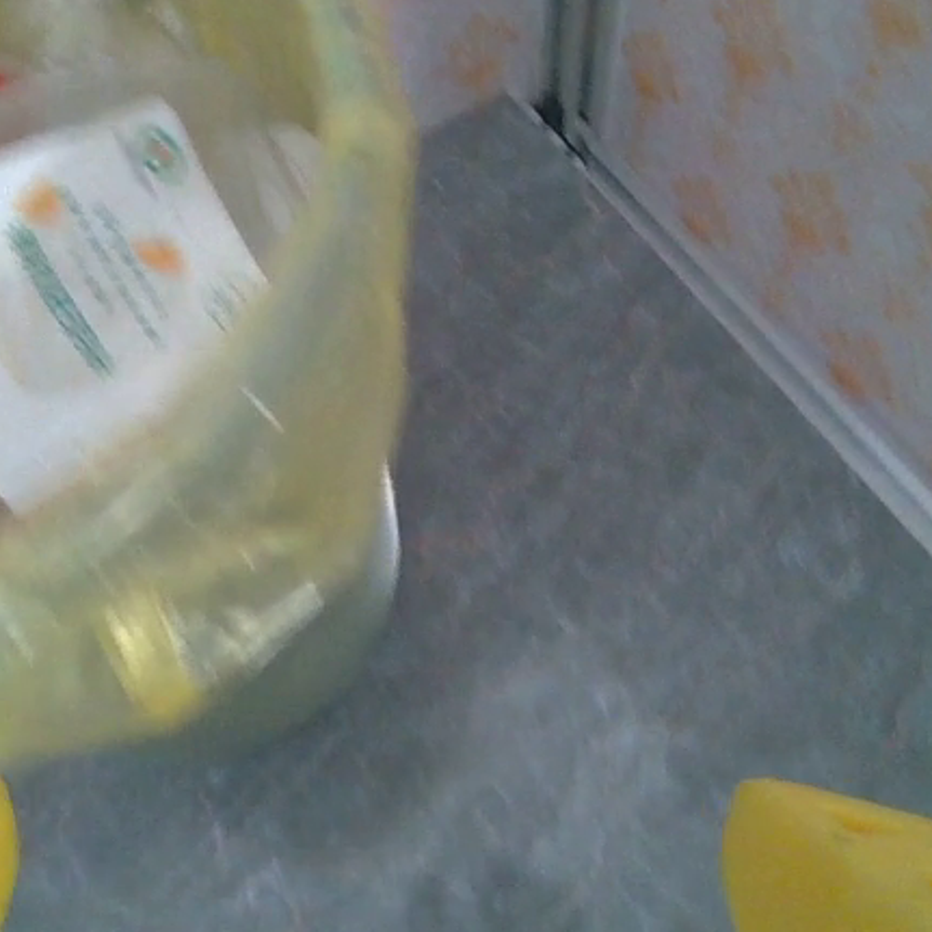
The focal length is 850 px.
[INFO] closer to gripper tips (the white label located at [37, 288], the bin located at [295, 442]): The bin
